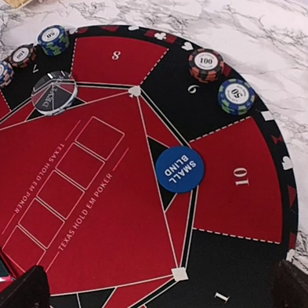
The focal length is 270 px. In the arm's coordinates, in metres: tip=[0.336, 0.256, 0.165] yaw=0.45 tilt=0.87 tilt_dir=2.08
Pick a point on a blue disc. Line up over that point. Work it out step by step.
Blue disc: at (180, 168)
Where the gripper would land: (171, 268)
Error right in the picture ≈ 0.010 m
Error up in the picture ≈ 0.097 m
Picture right, in the arm's axes = (cos(yaw), sin(yaw)) = (cos(0.45), sin(0.45)) = (0.900, 0.435)
Picture up, in the arm's axes = (-sin(yaw), cos(yaw)) = (-0.435, 0.900)
Move = error right × picture right + error up × picture up = 0.010 × (0.900, 0.435) + 0.097 × (-0.435, 0.900) = (-0.033, 0.092) m
Goal = tip + move = (0.336, 0.256) + (-0.033, 0.092) = (0.303, 0.348) m
Distance to move = √((-0.033)² + 0.092²) = 0.098 m
Lined up before the move (within 0.02 m)? 0.098 ≥ 0.02, so no
